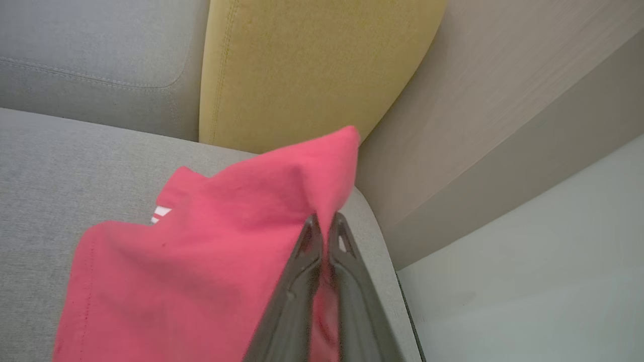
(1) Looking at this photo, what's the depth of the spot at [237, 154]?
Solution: 37.7 centimetres
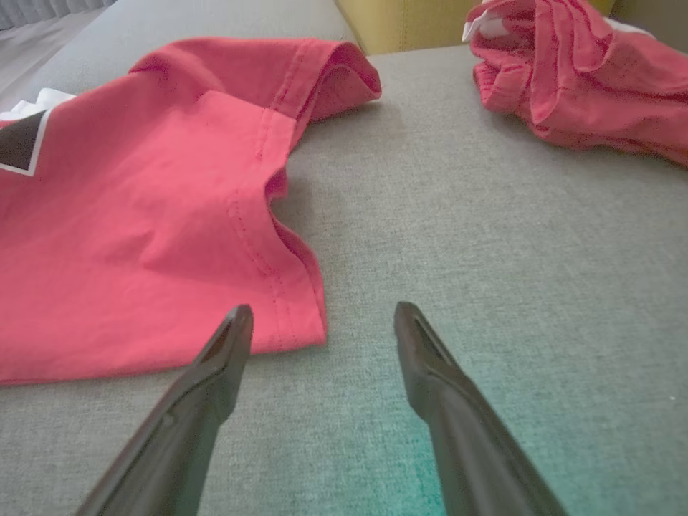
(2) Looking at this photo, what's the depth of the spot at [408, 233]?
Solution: 17.3 centimetres
